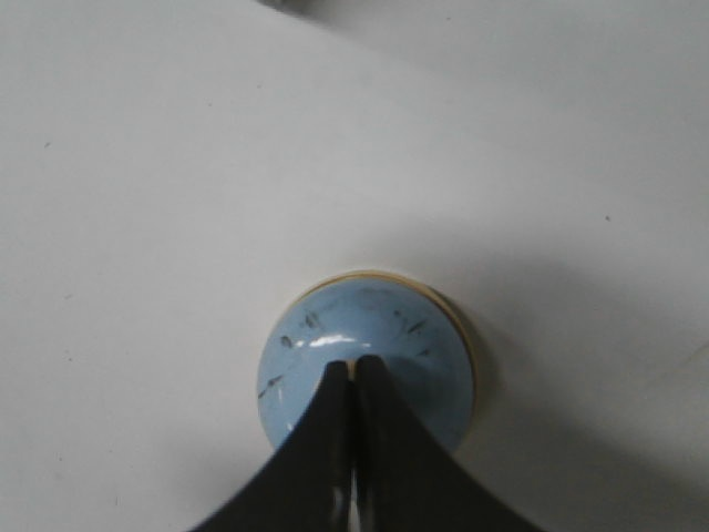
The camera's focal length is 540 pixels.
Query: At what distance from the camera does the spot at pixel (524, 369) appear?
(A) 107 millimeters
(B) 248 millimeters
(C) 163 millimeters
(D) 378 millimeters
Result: C
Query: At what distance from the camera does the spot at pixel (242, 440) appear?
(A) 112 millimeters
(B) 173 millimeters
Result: B
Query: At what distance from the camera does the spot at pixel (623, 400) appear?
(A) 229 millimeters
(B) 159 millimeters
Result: B
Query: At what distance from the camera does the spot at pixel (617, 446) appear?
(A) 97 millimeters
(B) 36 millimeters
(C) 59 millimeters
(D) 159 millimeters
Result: D
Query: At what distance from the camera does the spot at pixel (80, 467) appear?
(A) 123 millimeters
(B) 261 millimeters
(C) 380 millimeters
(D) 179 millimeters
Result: D
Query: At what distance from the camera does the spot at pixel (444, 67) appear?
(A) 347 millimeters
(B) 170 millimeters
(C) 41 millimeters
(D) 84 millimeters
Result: B
